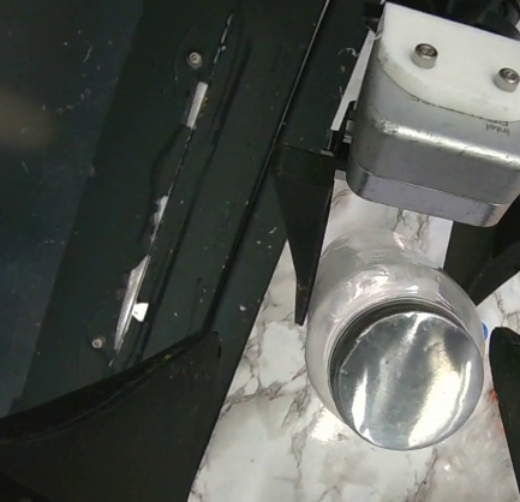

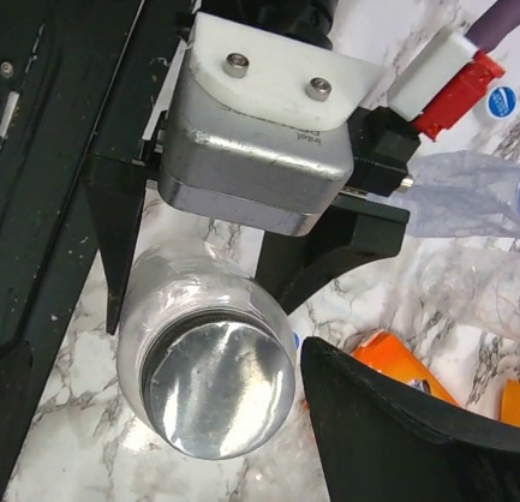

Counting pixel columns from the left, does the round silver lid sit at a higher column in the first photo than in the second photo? yes
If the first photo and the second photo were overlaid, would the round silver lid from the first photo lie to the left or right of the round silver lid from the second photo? right
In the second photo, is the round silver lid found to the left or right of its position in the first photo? left
